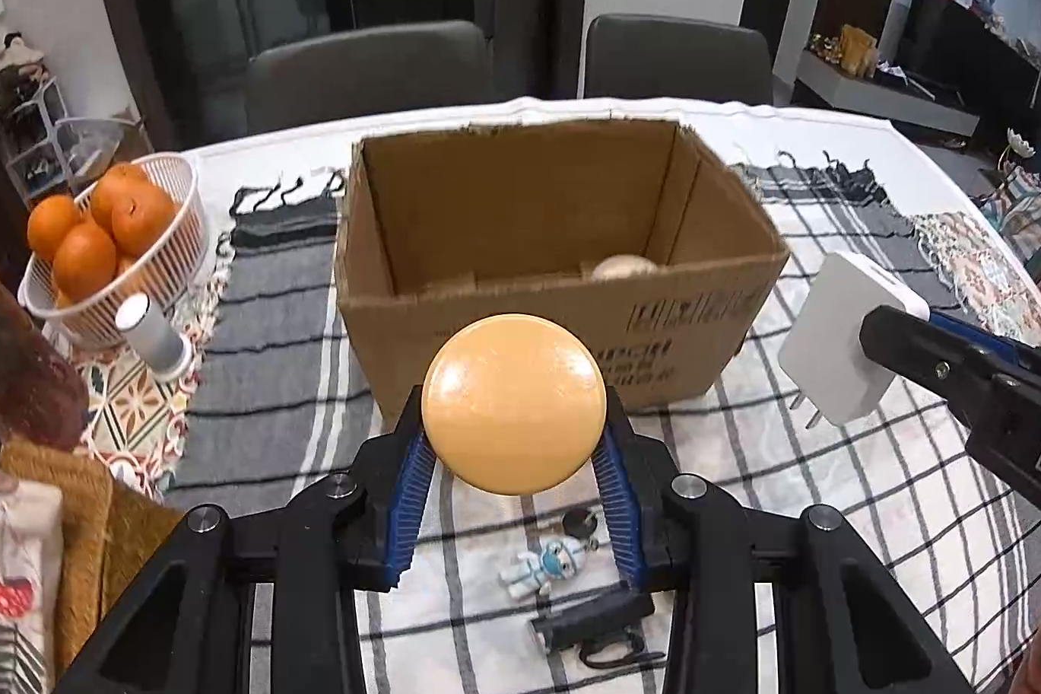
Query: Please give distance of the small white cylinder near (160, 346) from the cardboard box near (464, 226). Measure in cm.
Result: 27.6 centimeters
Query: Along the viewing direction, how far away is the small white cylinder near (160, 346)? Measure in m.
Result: 0.305 meters
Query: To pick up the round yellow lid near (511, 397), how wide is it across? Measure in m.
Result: 0.039 meters
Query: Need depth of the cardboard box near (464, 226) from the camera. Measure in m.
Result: 0.349 meters
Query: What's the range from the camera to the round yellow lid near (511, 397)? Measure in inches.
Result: 3.7 inches
